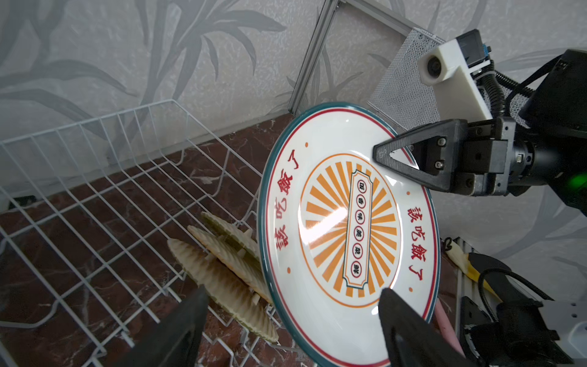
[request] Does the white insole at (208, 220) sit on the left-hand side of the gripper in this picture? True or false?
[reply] not in the image
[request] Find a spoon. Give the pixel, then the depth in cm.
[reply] can't see any spoon
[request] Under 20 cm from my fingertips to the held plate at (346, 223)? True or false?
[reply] true
